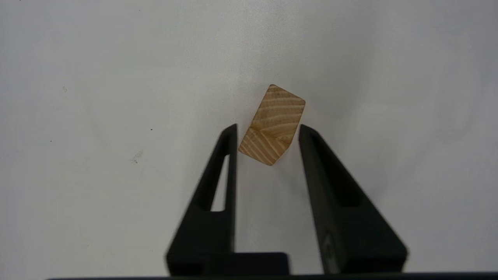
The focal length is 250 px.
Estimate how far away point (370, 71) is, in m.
0.15
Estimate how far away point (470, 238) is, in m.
0.17
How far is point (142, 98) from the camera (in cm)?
16.4
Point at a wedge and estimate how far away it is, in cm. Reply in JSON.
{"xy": [272, 124], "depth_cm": 14.1}
